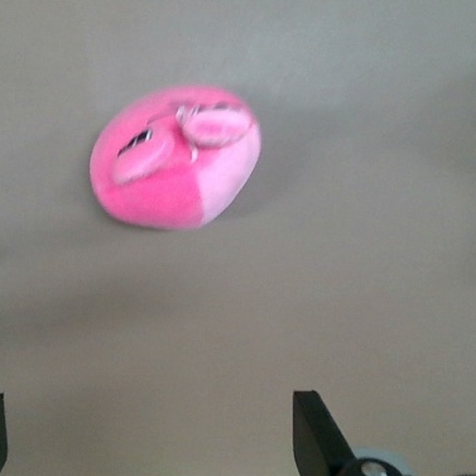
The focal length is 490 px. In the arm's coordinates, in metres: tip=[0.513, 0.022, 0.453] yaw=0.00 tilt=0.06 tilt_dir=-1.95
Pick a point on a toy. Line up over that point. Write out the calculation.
Toy: pixel (174, 157)
Spot straight below the gripper: (175, 221)
Offset right in the picture ≈ 0.002 m
Offset up in the picture ≈ 0.069 m
Picture right, in the arm's axes = (cos(yaw), sin(yaw)) = (cos(0.00), sin(0.00)) = (1.000, 0.000)
Picture up, in the arm's axes = (-sin(yaw), cos(yaw)) = (0.000, 1.000)
Move = offset right × picture right + offset up × picture up = 0.002 × (1.000, 0.000) + 0.069 × (0.000, 1.000) = (0.002, 0.069) m
Goal = tip + move = (0.513, 0.022) + (0.002, 0.069) = (0.515, 0.091) m
Length of the move = √(0.002² + 0.069²) = 0.069 m
Lined up already (within 0.02 m)? 0.069 ≥ 0.02, so no
